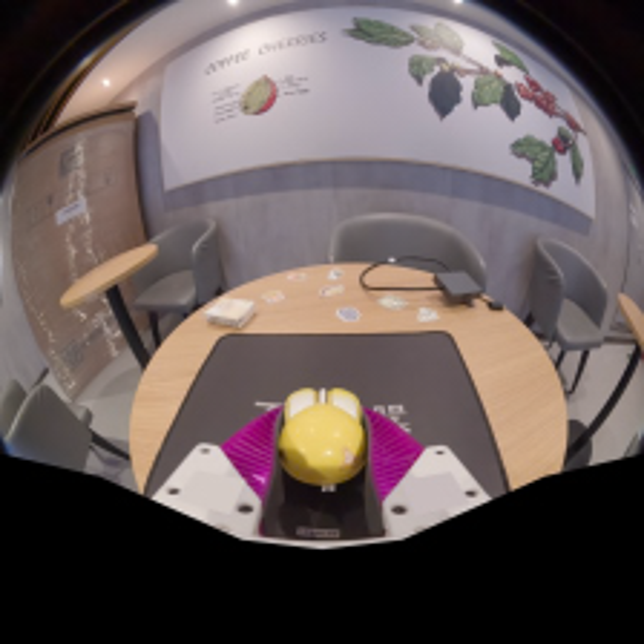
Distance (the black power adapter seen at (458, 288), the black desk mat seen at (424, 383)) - 19 cm
